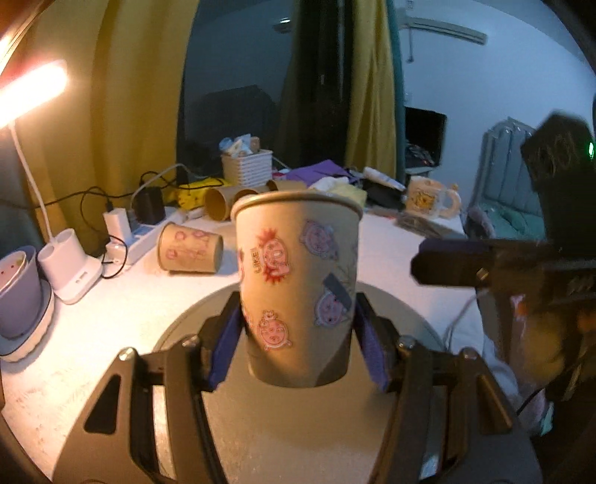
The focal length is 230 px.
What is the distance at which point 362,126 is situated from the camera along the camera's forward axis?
1.01 m

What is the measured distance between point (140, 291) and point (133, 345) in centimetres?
9.7

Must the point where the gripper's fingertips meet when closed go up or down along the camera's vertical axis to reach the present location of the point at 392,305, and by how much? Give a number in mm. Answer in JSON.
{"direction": "down", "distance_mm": 45}

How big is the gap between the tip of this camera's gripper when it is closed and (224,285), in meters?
0.18

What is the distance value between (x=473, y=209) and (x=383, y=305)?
1.92 meters

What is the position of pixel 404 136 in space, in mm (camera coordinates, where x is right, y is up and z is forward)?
(580, 561, 1034)

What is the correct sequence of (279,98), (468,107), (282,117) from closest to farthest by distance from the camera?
(279,98) < (282,117) < (468,107)

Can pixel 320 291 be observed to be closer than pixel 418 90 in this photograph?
Yes

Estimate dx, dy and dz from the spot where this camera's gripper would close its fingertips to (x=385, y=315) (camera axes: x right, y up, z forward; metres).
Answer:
(0.104, -0.052, 0.113)

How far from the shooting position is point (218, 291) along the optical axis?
0.27 metres

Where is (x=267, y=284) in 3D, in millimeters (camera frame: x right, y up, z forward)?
(-11, -17, 90)

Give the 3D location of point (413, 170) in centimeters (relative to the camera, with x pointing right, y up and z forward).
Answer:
(70.7, 43.1, 120.7)

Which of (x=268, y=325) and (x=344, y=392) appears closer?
(x=268, y=325)

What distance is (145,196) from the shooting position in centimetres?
34.6

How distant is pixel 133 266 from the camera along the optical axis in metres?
0.31

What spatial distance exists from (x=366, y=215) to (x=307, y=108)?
0.82m

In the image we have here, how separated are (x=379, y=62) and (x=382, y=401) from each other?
52.17 inches

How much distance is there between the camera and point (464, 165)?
1570 mm

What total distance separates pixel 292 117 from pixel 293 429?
122.5 cm

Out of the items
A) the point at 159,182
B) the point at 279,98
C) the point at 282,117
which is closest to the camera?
the point at 159,182

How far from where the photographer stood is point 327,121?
1.01 m

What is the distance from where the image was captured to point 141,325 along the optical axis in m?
0.21

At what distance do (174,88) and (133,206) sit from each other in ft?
0.79

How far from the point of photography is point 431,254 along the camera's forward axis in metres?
0.10

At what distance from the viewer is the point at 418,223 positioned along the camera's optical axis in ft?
1.45

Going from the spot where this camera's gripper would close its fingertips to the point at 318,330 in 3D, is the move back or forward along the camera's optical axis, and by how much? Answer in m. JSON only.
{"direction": "back", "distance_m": 0.045}

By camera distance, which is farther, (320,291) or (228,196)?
(228,196)
